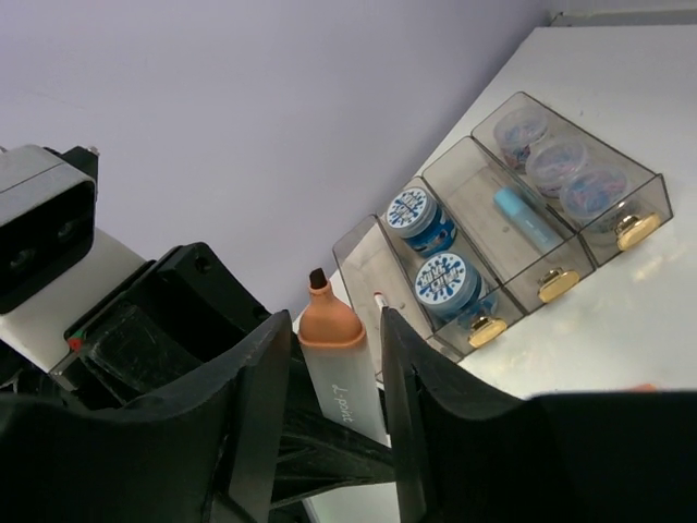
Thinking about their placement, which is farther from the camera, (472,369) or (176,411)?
(472,369)

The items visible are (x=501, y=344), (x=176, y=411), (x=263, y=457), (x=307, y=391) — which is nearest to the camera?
(x=176, y=411)

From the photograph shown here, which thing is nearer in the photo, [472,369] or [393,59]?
[472,369]

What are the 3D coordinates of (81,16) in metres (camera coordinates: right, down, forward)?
(-0.272, -0.251, 0.430)

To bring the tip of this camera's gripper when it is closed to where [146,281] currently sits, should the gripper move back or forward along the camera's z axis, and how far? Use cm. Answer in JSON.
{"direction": "forward", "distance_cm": 2.3}

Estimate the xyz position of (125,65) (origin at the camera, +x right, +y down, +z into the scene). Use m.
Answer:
(-0.245, -0.217, 0.465)

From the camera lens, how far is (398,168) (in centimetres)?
68.1

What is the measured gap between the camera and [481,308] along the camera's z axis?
408 millimetres

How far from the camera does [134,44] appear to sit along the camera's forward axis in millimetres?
460

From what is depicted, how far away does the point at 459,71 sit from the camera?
2.158 ft

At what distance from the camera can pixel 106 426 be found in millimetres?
42

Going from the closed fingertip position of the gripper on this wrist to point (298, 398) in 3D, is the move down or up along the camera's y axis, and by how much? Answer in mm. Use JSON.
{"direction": "down", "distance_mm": 32}

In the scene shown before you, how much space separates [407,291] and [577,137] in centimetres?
25.6

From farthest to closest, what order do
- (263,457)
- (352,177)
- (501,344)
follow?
(352,177) → (501,344) → (263,457)

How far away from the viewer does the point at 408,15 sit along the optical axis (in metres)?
0.585

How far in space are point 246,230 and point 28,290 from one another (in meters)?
0.461

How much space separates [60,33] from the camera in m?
0.428

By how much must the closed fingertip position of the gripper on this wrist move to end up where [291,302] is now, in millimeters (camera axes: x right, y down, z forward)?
(-90, 41, 547)

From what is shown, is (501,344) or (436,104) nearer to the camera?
(501,344)

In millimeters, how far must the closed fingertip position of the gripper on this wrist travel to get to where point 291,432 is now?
50

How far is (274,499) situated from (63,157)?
0.494 ft

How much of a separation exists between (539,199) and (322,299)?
1.186 ft

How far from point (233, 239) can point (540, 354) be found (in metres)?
0.417

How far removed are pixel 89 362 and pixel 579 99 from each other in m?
0.585

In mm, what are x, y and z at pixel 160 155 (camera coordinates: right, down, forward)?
(-230, -132, 517)

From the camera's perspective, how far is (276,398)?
11.7 cm

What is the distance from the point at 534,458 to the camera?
3.3 centimetres
